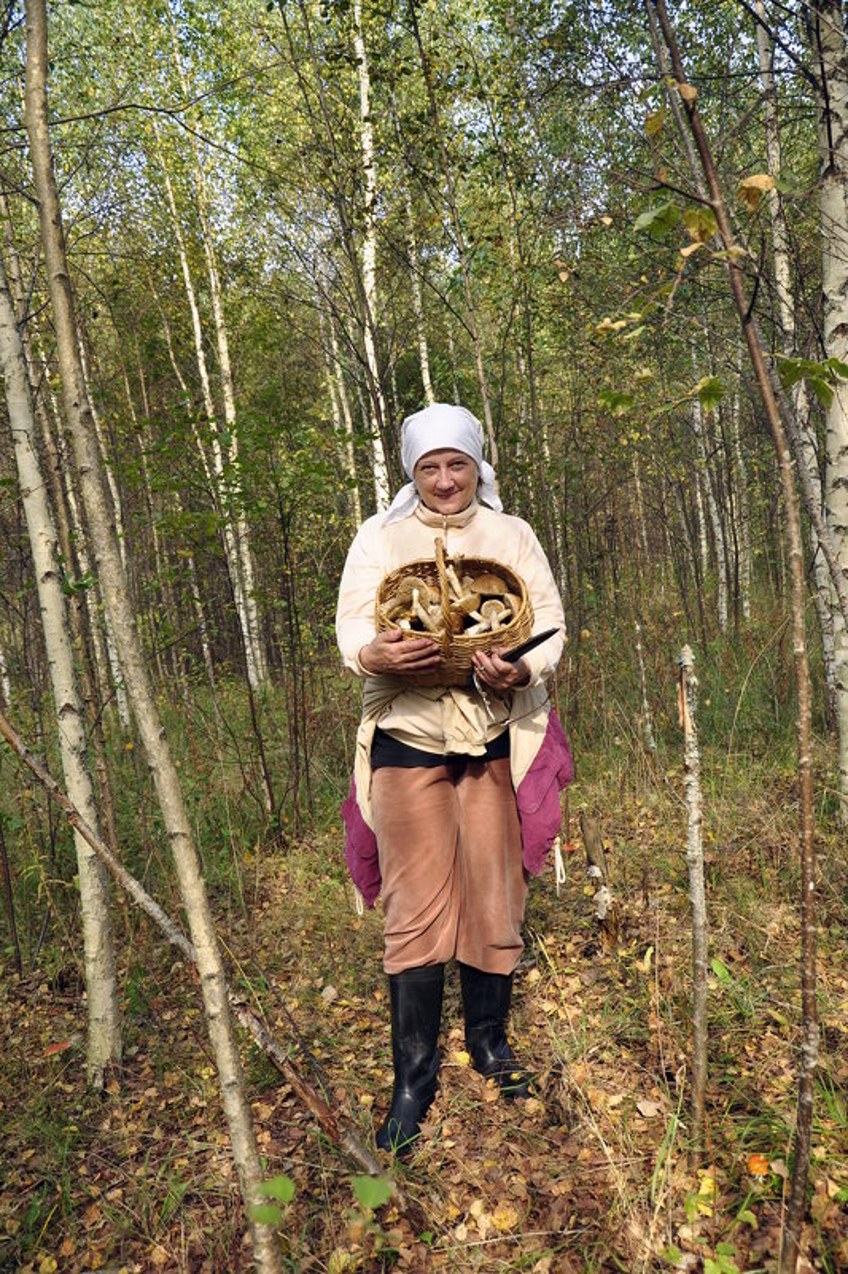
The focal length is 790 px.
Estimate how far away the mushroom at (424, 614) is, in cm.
226.2
